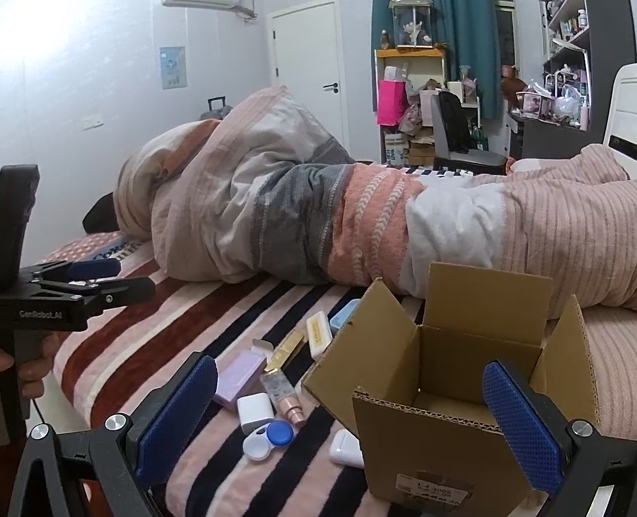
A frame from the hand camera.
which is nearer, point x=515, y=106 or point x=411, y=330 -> point x=411, y=330
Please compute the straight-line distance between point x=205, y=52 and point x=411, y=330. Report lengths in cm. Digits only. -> 322.5
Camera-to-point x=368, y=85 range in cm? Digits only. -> 279.9
